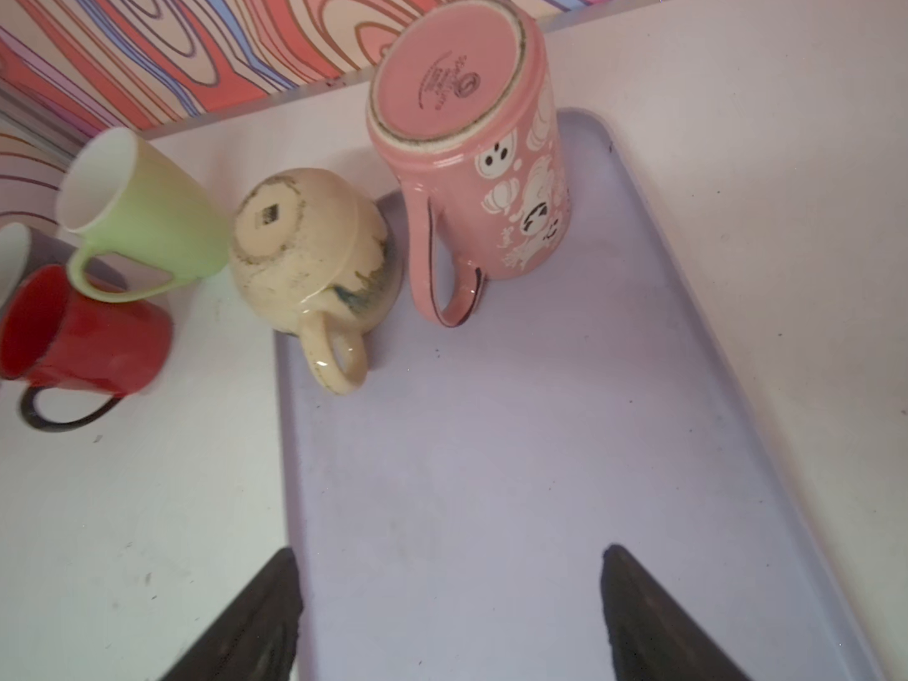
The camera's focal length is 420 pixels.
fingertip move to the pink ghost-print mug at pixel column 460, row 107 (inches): right: 0.4 / up: 3.4 / forward: 5.4
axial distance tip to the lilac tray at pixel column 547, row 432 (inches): 4.9
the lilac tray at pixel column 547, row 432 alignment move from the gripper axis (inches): right: 2.4 / down: 2.6
